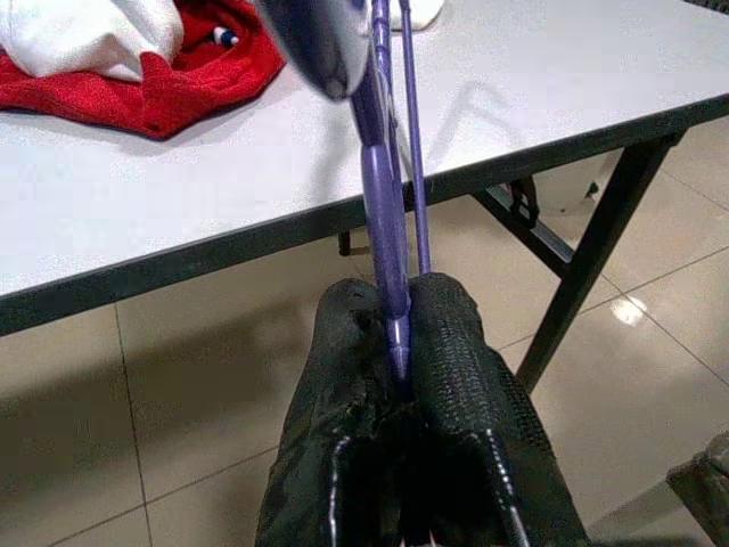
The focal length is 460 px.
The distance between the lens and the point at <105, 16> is 0.209 m.
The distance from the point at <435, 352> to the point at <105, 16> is 0.238 m.
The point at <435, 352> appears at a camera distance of 0.066 m.
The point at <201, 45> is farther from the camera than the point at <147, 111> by 0.054 m.
